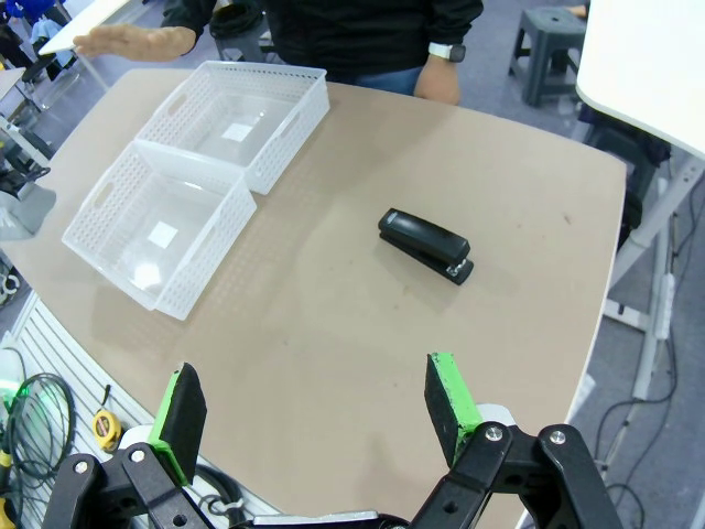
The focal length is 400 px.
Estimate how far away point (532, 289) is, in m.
0.43
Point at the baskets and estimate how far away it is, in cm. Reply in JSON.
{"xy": [215, 263], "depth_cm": 52.1}
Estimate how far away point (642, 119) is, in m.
0.49
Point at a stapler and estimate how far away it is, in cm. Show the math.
Pixel: (426, 246)
Opposite edges: (384, 215), (472, 268)
Size in pixels = sqrt((472 - 384)^2 + (268 - 215)^2) = 103 px
True size ≈ 11.8 cm
Distance = focal length * true size / size in pixels = 400 * 11.8 / 103 = 45.8 cm
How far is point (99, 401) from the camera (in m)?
0.64
